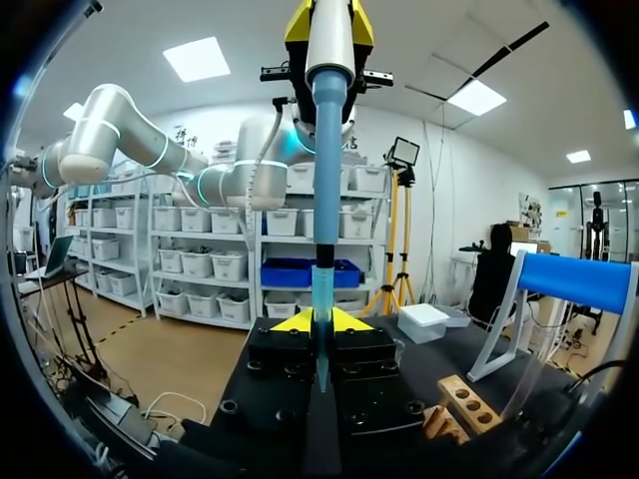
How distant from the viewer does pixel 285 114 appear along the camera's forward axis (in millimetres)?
2223

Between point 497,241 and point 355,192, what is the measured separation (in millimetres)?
1286

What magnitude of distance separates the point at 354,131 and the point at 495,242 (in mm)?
1956

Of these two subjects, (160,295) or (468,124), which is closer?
(160,295)

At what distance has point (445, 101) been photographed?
1848mm

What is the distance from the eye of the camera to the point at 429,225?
245.0 centimetres

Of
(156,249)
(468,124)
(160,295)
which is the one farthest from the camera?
(468,124)

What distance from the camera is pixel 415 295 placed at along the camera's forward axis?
2.462 metres

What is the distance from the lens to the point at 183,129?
2.076m

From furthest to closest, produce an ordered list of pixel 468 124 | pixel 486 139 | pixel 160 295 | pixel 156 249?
pixel 486 139 → pixel 468 124 → pixel 156 249 → pixel 160 295

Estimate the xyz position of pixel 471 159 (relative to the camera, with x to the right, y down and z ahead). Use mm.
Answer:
(2312, -1151, 2542)

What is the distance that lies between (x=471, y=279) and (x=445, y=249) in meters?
0.614

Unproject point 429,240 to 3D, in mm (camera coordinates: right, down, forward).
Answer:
(1359, 102, 2455)

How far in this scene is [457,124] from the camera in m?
2.318

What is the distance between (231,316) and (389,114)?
3.003m

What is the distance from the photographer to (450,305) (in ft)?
8.222

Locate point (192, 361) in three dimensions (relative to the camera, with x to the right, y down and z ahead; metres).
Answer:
(-1.011, 0.993, 1.163)

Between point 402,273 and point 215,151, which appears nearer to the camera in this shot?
point 215,151

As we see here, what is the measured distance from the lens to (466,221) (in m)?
2.541

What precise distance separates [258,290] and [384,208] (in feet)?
5.047

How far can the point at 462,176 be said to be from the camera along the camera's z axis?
99.30 inches

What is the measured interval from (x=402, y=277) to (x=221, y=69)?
9.257ft
